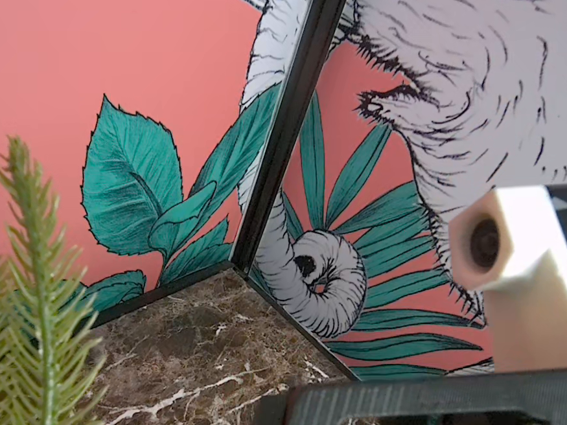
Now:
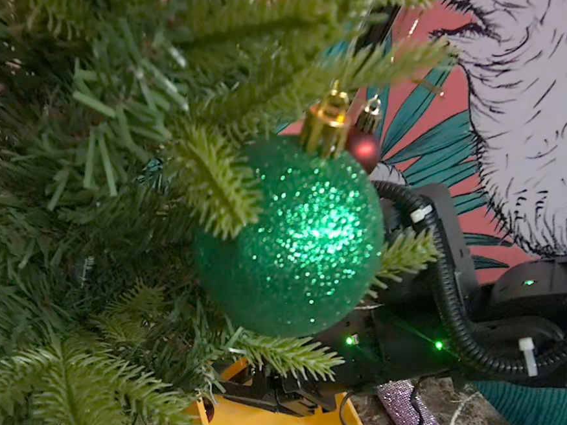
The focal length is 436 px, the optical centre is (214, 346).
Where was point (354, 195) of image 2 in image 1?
moved
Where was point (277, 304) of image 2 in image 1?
moved
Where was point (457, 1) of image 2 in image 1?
[384, 60]
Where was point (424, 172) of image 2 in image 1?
[376, 245]
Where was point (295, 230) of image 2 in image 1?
moved
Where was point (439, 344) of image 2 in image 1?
moved
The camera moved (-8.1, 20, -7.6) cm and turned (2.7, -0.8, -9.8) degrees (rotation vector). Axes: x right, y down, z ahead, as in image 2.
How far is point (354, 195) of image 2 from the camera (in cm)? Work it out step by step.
In image 1: it moved, so can't triangulate
Depth by eye ~ 11.7 cm
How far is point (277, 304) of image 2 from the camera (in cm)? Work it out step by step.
In image 1: it moved, so can't triangulate
Depth by eye ~ 12.2 cm
